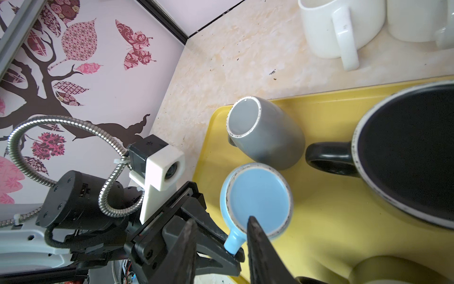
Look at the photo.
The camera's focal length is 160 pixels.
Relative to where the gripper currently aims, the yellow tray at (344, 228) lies 14 centimetres right and 7 centimetres down.
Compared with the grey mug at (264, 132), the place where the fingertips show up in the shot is lower.
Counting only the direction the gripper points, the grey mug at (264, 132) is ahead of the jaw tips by 9 centimetres.
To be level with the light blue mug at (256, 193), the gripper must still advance 4 centimetres.
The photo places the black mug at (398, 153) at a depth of 10 centimetres.
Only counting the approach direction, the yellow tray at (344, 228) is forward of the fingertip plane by 5 centimetres.
